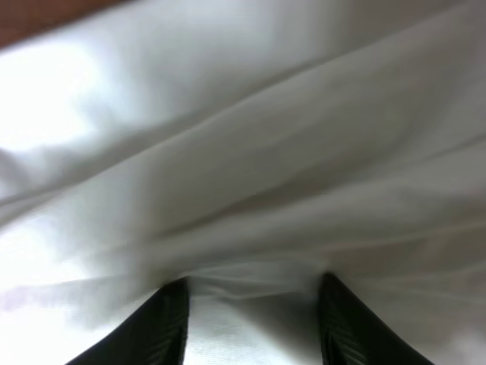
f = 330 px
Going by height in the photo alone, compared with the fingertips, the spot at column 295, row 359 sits lower.
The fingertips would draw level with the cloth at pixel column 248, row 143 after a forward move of 1.8 centimeters.
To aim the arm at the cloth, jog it 0.1 centimeters left and 4.2 centimeters up.
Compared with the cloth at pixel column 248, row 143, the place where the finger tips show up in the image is lower.
